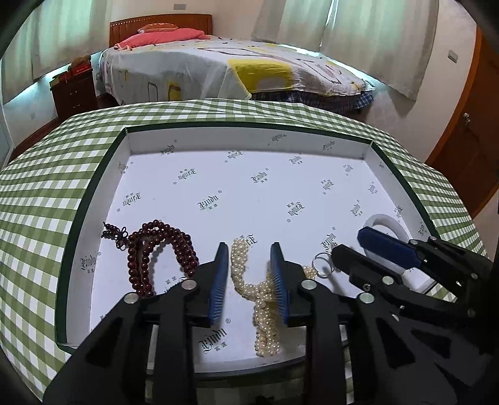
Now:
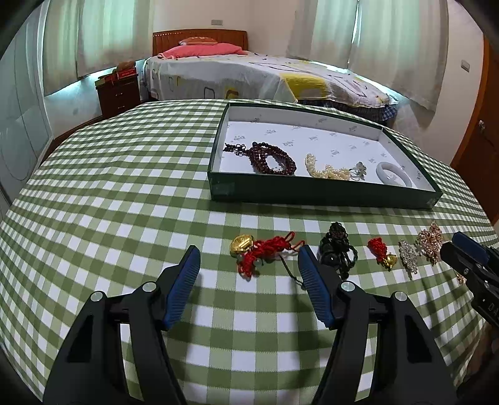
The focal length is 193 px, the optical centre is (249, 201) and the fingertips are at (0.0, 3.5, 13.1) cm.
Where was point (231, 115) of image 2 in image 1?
[133, 145]
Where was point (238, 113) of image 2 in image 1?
[142, 142]
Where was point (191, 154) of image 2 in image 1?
[51, 238]
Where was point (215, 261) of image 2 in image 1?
out of view
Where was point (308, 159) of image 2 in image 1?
[236, 249]
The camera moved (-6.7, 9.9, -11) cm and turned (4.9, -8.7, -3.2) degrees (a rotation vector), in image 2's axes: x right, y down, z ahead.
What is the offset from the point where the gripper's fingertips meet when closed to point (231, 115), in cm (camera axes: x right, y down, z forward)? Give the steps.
Match in image 1: (133, 145)
Lens distortion: too large to triangulate
Estimated depth ≈ 31.2 cm
Right of the camera ≈ -3.1 cm
Down from the camera ≈ -15.0 cm
From the fingertips = (right, down, depth) - fingertips = (-3.1, -15.0, 31.2) - (0.0, 3.5, 13.1) = (-3.1, -18.5, 18.1) cm
Between the fingers? no
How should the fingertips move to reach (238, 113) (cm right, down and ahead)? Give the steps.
Match in image 1: (142, 142)
Lens distortion: too large to triangulate
Estimated depth ≈ 31.2 cm
Right of the camera ≈ -2.0 cm
Down from the camera ≈ -15.3 cm
From the fingertips = (right, down, depth) - fingertips = (-2.0, -15.3, 31.2) - (0.0, 3.5, 13.1) = (-2.0, -18.8, 18.1) cm
Between the fingers? no
